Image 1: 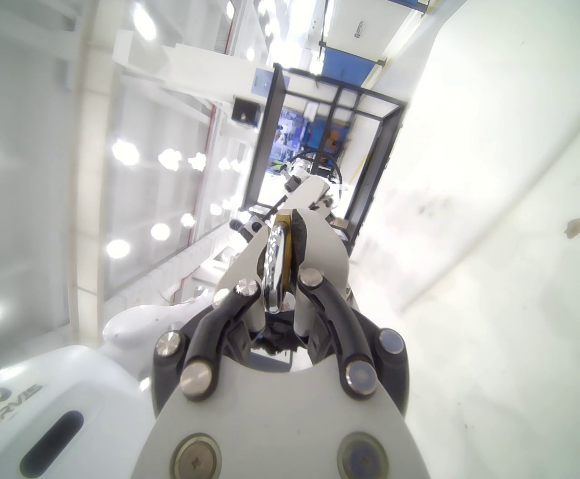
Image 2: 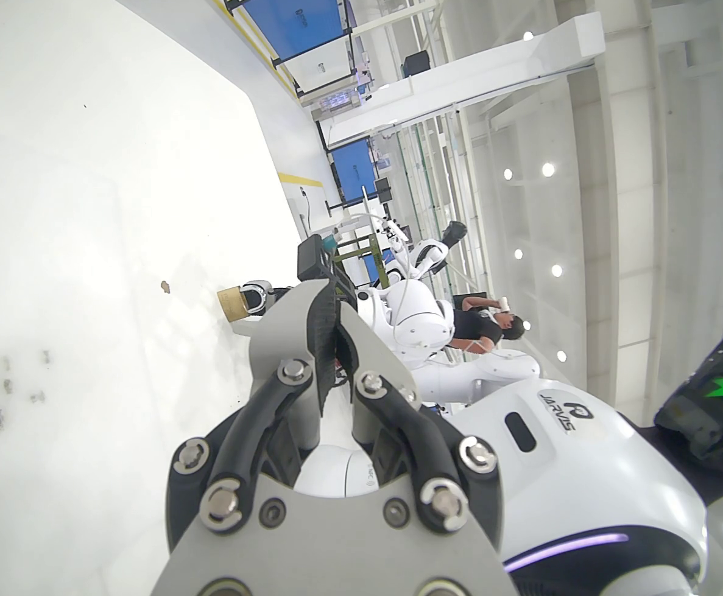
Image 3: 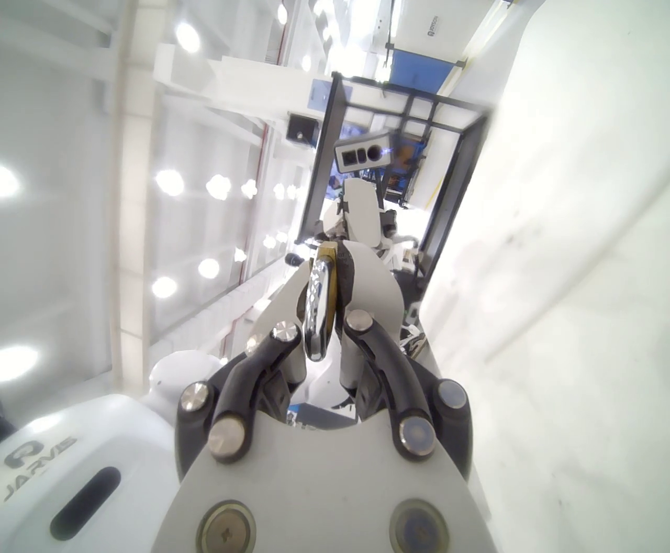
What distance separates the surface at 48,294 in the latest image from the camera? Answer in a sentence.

The distance from the camera to the surface at 48,294 in the latest image is 2727 mm.

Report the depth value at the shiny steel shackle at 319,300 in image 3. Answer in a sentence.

The distance between the lens and the shiny steel shackle at 319,300 in image 3 is 101 mm.

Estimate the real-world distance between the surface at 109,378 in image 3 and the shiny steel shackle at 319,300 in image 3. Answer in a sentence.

The segment joining the surface at 109,378 in image 3 and the shiny steel shackle at 319,300 in image 3 has a length of 5330 mm.

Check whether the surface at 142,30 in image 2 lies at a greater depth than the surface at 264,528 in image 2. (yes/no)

yes

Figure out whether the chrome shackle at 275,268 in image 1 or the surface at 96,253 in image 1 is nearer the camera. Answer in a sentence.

Of the surface at 96,253 in image 1 and the chrome shackle at 275,268 in image 1, the shallower in depth is the chrome shackle at 275,268 in image 1.

